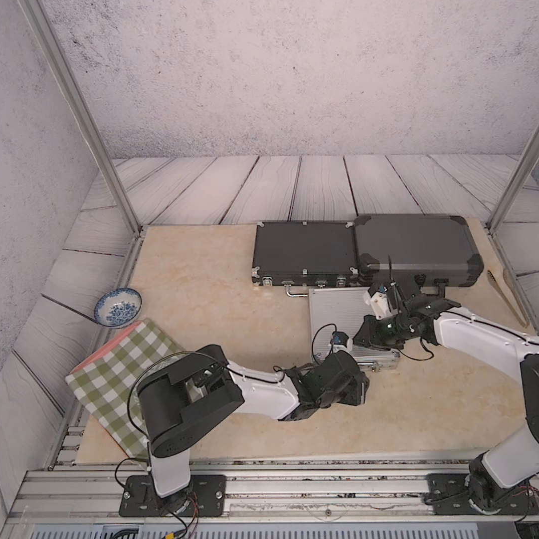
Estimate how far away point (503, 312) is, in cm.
103.6
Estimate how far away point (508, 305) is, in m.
1.03
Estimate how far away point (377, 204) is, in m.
1.22
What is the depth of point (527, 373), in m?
0.46
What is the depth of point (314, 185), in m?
1.16
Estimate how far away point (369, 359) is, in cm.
86.7
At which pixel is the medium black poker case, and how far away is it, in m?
(297, 256), 1.078 m
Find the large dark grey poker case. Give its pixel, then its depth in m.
(405, 246), 1.093 m
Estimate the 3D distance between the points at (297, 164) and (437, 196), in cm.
46.0
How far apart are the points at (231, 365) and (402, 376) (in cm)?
52.9
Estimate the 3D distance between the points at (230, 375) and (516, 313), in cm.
83.9
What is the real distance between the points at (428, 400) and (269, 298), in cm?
47.0
